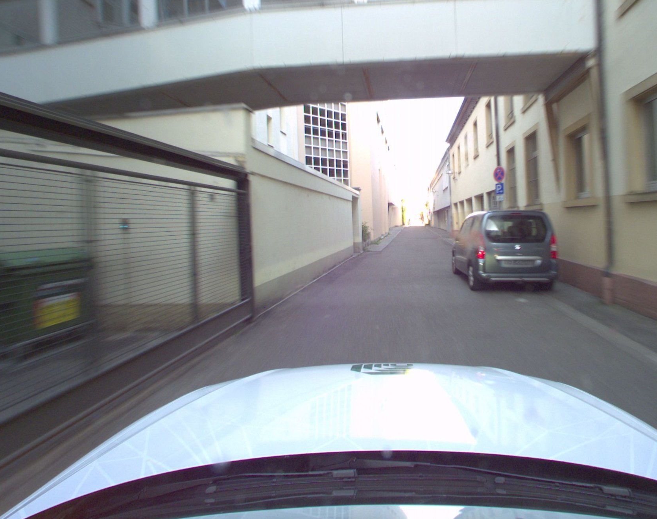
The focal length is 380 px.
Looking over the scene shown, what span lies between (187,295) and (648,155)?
747 centimetres

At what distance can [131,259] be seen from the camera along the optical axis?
22.7ft

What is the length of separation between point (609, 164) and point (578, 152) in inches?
77.1

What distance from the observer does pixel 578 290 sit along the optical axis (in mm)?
7396

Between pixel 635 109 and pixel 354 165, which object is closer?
pixel 635 109

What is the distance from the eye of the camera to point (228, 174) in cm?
556

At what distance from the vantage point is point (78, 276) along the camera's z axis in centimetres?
647

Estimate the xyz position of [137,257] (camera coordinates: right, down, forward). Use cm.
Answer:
(-311, -7, 688)

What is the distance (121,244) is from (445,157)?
3292cm

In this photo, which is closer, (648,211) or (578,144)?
(648,211)

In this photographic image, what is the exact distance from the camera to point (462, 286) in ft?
28.4

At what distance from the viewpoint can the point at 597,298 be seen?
21.4 feet

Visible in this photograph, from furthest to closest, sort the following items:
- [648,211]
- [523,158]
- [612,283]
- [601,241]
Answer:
[523,158] > [601,241] > [612,283] > [648,211]

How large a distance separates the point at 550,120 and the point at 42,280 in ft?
32.8

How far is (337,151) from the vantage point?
78.4 feet

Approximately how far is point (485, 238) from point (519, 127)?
18.7 feet

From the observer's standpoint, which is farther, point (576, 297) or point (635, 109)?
point (576, 297)

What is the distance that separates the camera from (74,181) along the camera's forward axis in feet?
23.0

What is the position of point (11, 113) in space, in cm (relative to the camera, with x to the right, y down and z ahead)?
(-206, -97, 272)

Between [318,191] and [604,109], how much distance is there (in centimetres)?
721

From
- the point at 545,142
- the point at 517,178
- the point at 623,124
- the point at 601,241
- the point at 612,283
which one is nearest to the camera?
the point at 623,124

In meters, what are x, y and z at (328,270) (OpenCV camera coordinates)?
(0.08, 0.28, 11.87)

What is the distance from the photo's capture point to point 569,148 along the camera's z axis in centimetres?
771
